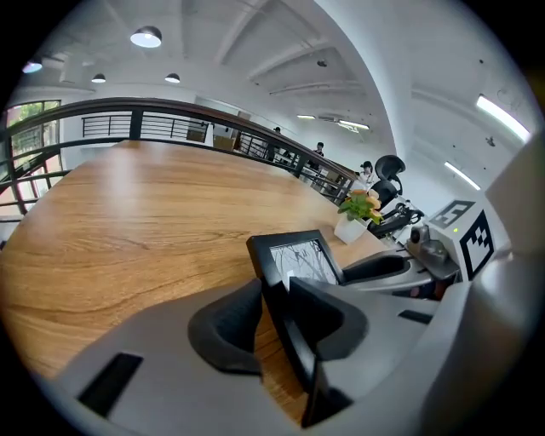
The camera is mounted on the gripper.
In this image, the spot at pixel column 387, row 161 is behind the spot at pixel column 209, row 279 by roughly 43.9 cm.
Of the spot at pixel column 350, row 324 and the spot at pixel column 375, row 203, the more distant from the viewpoint is the spot at pixel column 375, row 203.
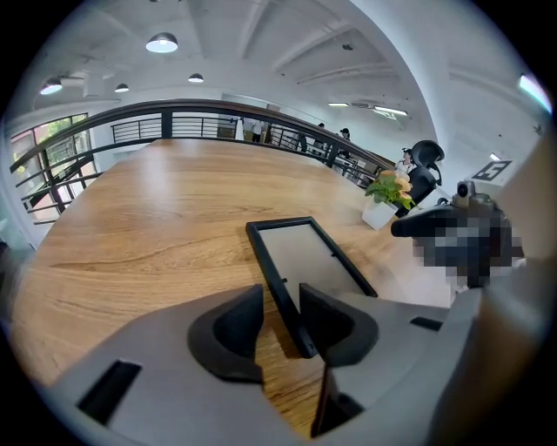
In this image, the spot at pixel column 222, row 157 is behind the spot at pixel column 268, row 342 by roughly 31.1 cm.
Of the spot at pixel column 370, row 119 and the spot at pixel column 217, row 108, the more distant from the viewpoint is the spot at pixel column 370, row 119.
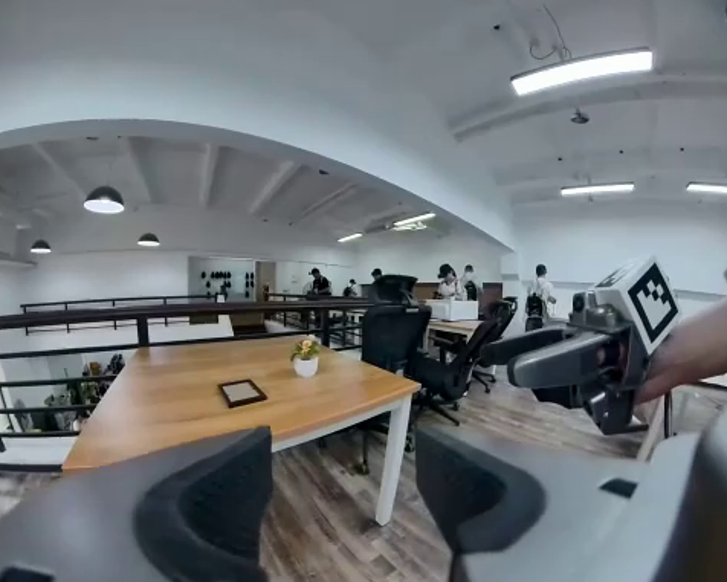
In this image, the spot at pixel column 510, row 196 is behind the spot at pixel column 333, row 352 by roughly 334.9 cm.
Of the spot at pixel column 484, row 206 and the spot at pixel column 329, row 220, the more distant from the viewpoint is the spot at pixel column 329, row 220.
